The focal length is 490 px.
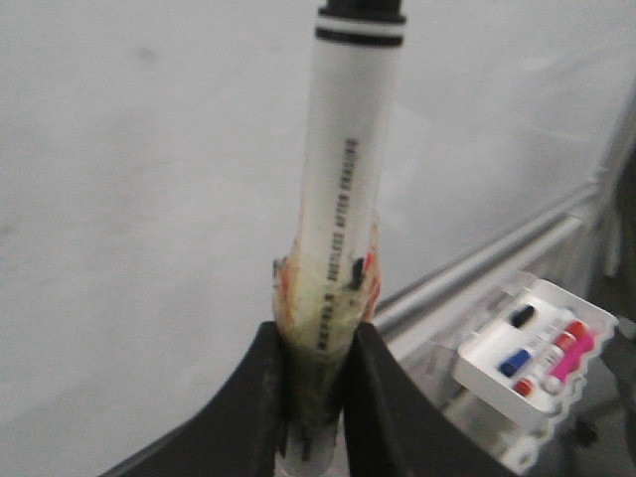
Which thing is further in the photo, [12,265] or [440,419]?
[12,265]

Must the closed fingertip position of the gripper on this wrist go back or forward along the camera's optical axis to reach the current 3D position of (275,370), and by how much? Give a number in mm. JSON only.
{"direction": "back", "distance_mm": 27}

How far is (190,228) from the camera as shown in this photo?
0.475 feet

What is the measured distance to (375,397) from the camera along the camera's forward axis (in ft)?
0.265

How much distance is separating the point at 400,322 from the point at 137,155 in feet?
0.721

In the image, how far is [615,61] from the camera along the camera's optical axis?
41.7cm

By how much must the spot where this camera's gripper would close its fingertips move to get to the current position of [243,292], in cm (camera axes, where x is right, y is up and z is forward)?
(-2.6, 0.7, 5.8)

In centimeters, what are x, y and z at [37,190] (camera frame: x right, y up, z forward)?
(-6.2, 0.6, 10.9)

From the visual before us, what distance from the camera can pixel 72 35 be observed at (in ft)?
0.333

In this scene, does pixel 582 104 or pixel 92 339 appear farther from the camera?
pixel 582 104

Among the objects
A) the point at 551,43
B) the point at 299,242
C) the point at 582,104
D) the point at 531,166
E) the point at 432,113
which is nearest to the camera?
the point at 299,242

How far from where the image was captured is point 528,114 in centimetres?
31.8

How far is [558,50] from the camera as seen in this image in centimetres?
31.0

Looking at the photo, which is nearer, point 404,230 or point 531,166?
point 404,230

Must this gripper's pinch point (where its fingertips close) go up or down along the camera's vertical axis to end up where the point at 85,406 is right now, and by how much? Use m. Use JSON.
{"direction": "down", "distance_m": 0.021}

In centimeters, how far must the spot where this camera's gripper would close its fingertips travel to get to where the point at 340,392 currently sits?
1.3

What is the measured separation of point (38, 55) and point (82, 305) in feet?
0.207

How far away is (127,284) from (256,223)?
46 mm

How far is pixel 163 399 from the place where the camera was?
16.6cm

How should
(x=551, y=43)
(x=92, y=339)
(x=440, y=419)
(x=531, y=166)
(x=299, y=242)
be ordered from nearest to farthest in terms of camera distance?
1. (x=440, y=419)
2. (x=299, y=242)
3. (x=92, y=339)
4. (x=551, y=43)
5. (x=531, y=166)

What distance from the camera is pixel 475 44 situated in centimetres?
22.7

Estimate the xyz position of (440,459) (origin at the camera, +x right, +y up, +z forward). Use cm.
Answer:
(1.6, -3.2, 6.5)

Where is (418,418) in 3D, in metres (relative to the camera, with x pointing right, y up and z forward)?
(0.015, -0.031, 0.076)

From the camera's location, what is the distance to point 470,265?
34.0cm

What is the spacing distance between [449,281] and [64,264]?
0.817 feet

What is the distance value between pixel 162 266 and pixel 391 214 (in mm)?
122

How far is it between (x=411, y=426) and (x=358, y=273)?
31 millimetres
